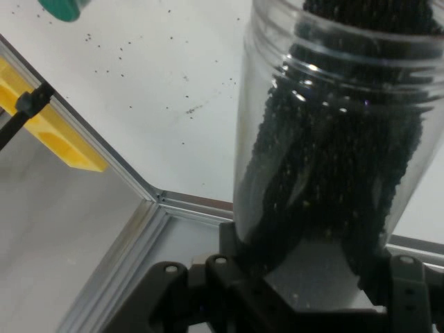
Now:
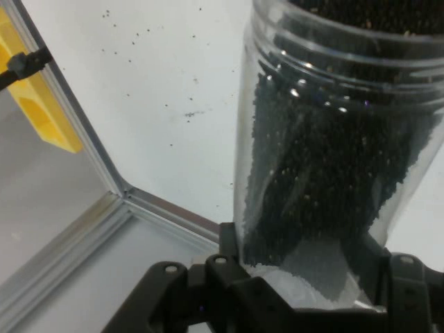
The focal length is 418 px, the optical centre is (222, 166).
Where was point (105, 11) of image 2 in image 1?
[86, 35]
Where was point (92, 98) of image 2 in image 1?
[100, 118]
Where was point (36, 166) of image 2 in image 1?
[72, 192]
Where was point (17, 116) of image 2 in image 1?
[43, 150]
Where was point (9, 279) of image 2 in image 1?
[73, 303]
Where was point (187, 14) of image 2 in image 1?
[159, 18]
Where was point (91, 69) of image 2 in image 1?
[91, 91]
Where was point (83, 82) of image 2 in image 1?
[88, 106]
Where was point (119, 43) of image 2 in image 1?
[108, 61]
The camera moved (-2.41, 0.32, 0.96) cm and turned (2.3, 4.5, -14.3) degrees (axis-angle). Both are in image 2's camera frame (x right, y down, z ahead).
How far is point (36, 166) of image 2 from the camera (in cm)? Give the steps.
In image 1: (72, 192)
Lens distortion: small
With the camera's turn undone = (72, 192) rotated by (-2.3, -4.5, 14.3) degrees = (30, 166)
Shift in x = 30 - 36 = -6 px, too small to triangulate
Depth by eye ≈ 119.2 cm
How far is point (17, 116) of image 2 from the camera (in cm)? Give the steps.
In image 1: (43, 150)
Lens distortion: small
With the camera's turn undone = (43, 150) rotated by (-2.3, -4.5, 14.3) degrees = (12, 117)
Shift in x = 12 - 17 = -5 px, too small to triangulate
Depth by eye ≈ 136.4 cm
